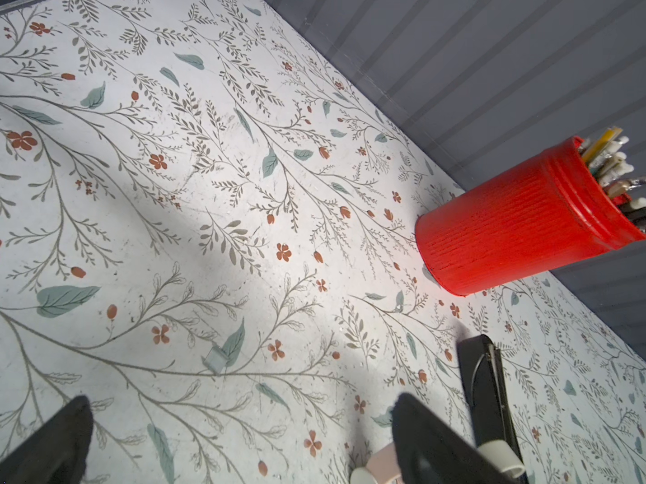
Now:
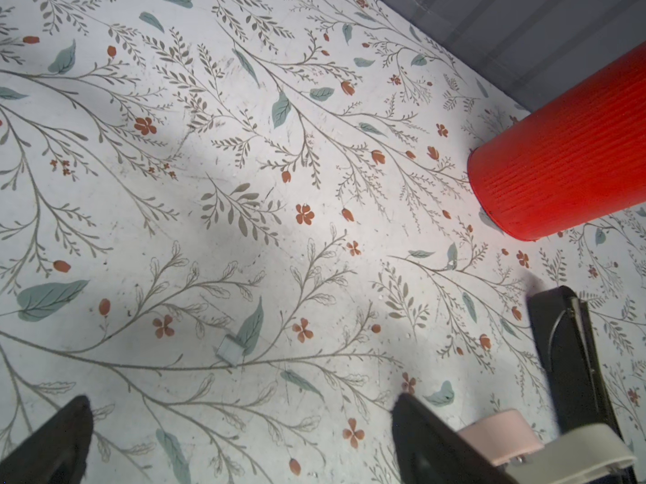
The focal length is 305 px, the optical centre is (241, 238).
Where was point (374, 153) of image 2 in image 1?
[342, 208]
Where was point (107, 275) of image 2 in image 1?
[116, 284]
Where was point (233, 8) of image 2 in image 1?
[236, 75]
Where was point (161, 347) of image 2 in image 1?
[158, 352]
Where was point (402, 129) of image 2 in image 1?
[365, 192]
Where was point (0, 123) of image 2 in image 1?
[36, 143]
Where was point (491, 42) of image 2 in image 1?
[437, 131]
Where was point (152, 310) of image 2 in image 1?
[152, 319]
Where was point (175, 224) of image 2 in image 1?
[177, 247]
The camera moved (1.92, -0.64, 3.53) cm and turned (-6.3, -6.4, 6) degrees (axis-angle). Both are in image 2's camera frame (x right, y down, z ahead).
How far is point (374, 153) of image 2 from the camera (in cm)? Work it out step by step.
In image 1: (342, 208)
Lens distortion: small
Corrected for the turn = (342, 208) rotated by (6.3, 6.4, -6) degrees = (378, 158)
Parallax in y = 158 - 153 = 5 px, too small to triangulate
Depth by eye ≈ 27.8 cm
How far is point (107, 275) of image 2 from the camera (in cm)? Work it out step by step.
In image 1: (116, 284)
Lens distortion: small
Corrected for the turn = (116, 284) rotated by (6.3, 6.4, -6) degrees = (159, 260)
Parallax in x = 159 - 107 = 52 px
Pixels from centre = 159 - 241 = -82 px
Depth = (focal length × move right - pixels from centre × move ahead) / parallax = (305 × 1.92 - (-82) × 3.53) / 52 = (585.6 - (-289.46)) / 52 = 875.06 / 52 = 16.8 cm
